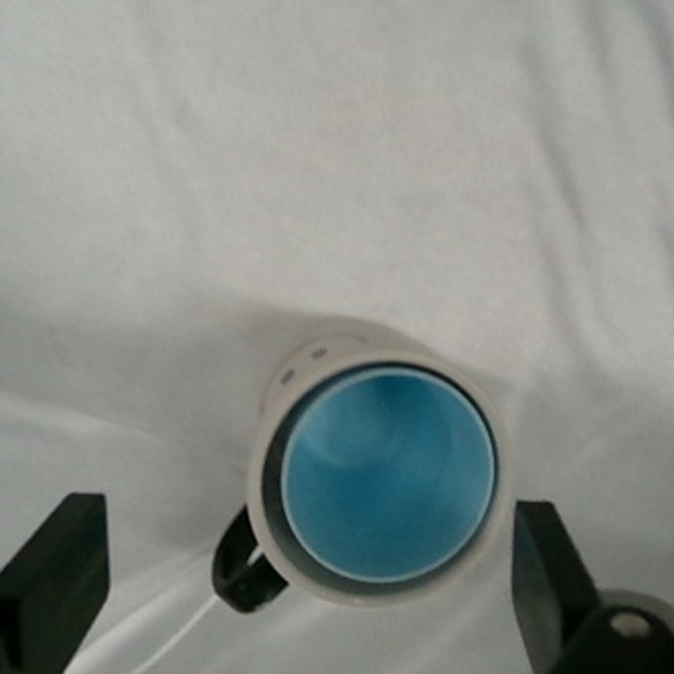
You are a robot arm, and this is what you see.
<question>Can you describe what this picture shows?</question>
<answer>A pale mug with a black handle and a round blue area inside its rim sits on wrinkled white fabric, between two dark gripper fingers.</answer>
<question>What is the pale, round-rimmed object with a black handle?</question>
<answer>a mug</answer>
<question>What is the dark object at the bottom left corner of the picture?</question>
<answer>a gripper finger</answer>
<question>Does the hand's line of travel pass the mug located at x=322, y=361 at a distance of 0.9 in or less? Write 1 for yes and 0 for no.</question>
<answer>1</answer>
